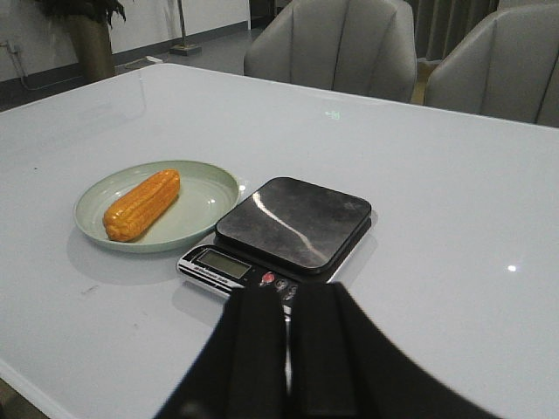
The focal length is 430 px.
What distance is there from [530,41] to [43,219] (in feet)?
3.455

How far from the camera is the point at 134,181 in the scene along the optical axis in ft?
1.951

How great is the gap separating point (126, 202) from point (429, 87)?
31.93 inches

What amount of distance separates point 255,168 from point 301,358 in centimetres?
57.4

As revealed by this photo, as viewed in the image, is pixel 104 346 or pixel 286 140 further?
pixel 286 140

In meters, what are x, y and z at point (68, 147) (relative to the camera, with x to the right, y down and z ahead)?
(-0.349, -0.086, 0.727)

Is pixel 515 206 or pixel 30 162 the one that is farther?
pixel 30 162

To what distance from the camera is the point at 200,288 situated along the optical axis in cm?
43.6

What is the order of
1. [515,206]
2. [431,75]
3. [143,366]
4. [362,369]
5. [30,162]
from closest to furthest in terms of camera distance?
1. [362,369]
2. [143,366]
3. [515,206]
4. [30,162]
5. [431,75]

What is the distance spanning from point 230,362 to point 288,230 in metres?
0.370

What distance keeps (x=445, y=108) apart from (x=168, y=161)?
723 mm

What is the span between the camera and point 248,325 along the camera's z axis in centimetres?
9.5

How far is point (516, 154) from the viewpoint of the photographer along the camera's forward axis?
678mm

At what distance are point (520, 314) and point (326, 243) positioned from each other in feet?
0.619

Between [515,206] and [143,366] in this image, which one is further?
[515,206]

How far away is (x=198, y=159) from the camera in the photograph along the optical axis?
0.684 m

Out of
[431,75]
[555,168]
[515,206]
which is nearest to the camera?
[515,206]

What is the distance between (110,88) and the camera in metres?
1.001

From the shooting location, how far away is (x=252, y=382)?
0.251 ft

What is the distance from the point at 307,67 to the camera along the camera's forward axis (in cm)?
125.3

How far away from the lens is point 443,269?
0.454m

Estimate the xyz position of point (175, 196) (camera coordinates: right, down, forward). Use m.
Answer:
(-0.135, -0.003, 0.569)

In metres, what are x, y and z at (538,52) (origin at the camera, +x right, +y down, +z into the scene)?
(0.597, -0.334, 0.989)
